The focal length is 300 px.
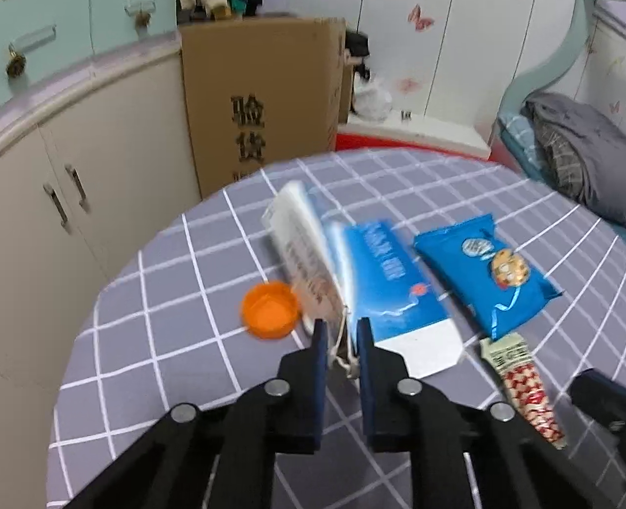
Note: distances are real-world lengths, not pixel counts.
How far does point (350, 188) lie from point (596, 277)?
0.810ft

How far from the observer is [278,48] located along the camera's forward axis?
0.648 meters

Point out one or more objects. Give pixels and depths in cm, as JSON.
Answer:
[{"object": "grey checked round table", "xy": [179, 366], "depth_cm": 13.9}, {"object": "opened blue-and-white toothpaste box", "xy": [386, 288], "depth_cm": 15.5}, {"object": "red-and-white snack wrapper", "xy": [524, 376], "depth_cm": 12.2}, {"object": "blue cookie packet", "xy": [489, 268], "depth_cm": 16.1}, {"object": "orange cap", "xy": [270, 310], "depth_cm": 15.7}, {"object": "tall cardboard box", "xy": [258, 105], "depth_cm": 77.7}]

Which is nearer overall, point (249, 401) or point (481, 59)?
point (249, 401)

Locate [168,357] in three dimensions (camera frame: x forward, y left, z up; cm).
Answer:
(14.2, 7.8, -5.4)

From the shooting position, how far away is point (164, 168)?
82.1cm

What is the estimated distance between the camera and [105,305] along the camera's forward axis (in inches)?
6.33

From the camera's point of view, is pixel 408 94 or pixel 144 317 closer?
pixel 144 317

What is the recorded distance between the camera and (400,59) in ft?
3.809

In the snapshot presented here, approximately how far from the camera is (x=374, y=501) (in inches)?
3.75

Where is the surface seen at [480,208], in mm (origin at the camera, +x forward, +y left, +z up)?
(243, -152, 42)

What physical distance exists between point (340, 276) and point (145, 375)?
0.380 feet

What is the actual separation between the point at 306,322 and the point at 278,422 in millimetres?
86

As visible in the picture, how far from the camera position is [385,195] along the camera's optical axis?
24.7 cm

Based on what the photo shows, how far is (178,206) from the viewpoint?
0.947 metres

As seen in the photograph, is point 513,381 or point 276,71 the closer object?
point 513,381

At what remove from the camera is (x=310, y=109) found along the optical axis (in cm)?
76.8

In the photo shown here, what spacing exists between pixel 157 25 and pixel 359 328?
1.027 m
